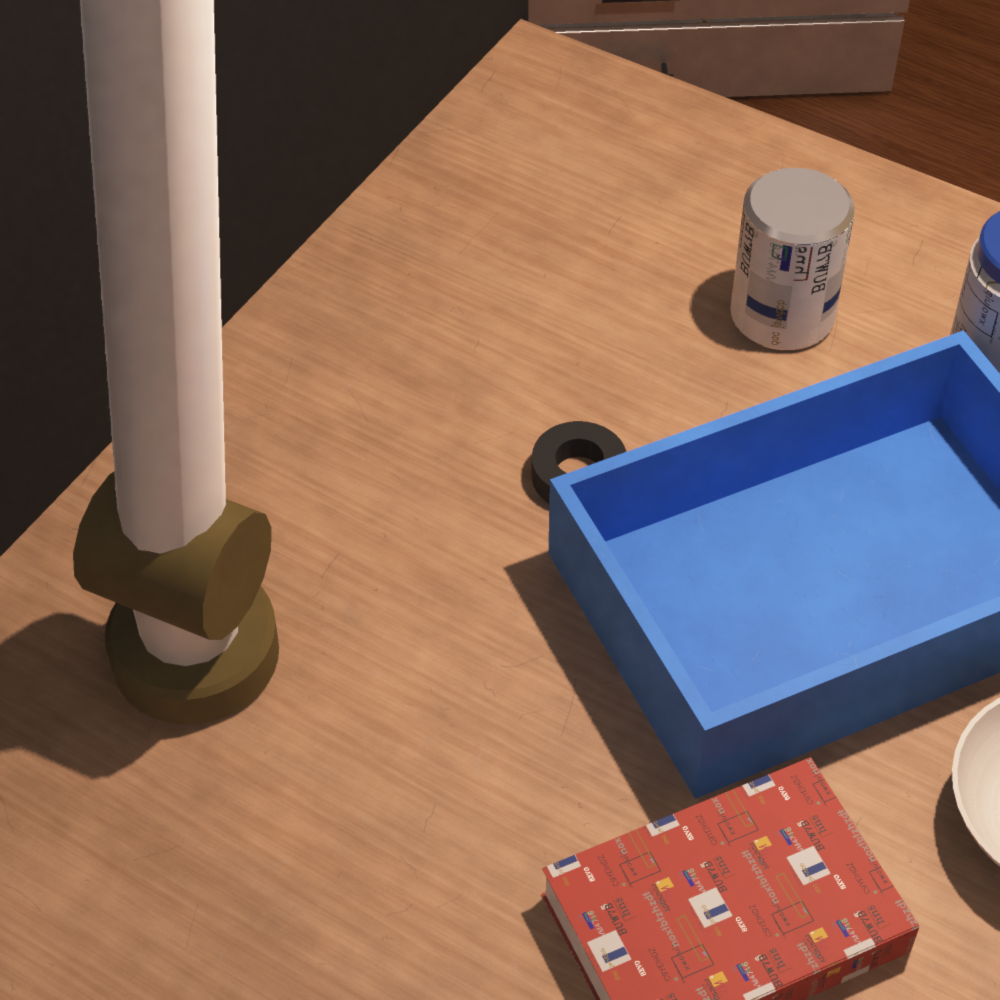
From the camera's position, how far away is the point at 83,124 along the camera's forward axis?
1174 mm

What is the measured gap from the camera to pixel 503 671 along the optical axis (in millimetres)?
1234

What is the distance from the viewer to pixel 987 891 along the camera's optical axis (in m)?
1.14

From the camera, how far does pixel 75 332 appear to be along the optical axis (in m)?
1.26

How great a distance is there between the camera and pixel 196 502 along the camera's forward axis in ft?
3.61

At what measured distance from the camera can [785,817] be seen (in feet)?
3.72

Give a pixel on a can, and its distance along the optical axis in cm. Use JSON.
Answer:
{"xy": [791, 258], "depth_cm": 132.9}

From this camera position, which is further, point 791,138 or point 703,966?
point 791,138

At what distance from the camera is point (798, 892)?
110.4cm

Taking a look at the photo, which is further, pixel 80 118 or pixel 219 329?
pixel 80 118

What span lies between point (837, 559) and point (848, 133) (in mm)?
1711

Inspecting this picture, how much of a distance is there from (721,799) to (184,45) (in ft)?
1.70

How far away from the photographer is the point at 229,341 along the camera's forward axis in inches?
55.49

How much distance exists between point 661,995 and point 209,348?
0.42 m

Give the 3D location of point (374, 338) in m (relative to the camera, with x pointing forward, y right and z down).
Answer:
(1.411, -0.088, -0.114)

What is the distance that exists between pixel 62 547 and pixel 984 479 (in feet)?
1.99

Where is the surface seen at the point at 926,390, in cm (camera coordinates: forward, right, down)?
(132.7, 28.3, -7.3)

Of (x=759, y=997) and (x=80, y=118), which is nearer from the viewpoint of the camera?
(x=759, y=997)
